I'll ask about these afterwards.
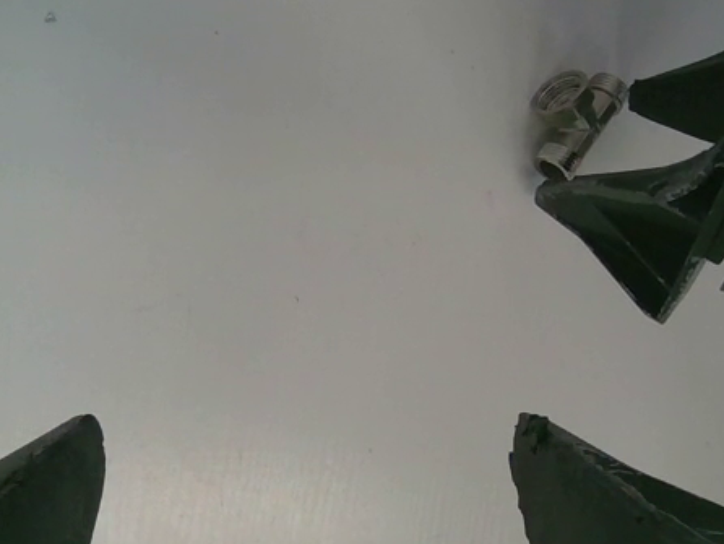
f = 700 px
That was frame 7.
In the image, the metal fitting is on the right.
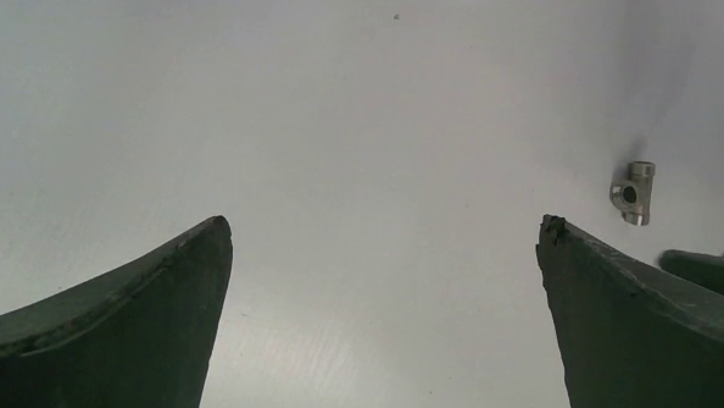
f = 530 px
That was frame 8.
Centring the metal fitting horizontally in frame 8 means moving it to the left.
